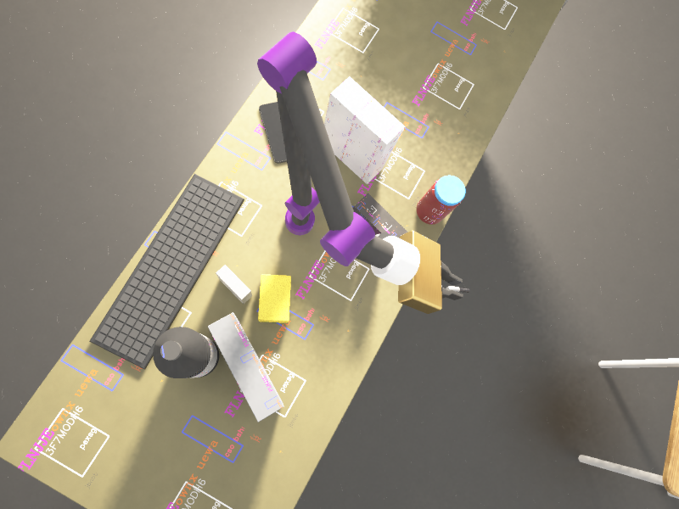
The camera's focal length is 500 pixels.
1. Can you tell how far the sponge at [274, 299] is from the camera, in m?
1.095 meters
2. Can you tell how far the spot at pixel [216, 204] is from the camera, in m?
1.152 meters
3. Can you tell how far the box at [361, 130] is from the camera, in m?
1.046 meters
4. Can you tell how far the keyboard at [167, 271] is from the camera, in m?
1.100 meters
